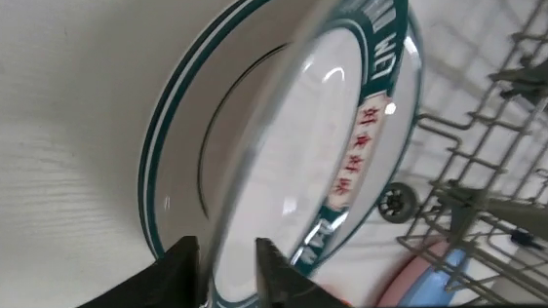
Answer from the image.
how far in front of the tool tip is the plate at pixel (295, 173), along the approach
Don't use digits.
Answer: Seven centimetres
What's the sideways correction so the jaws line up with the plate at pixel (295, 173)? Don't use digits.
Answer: Four centimetres right
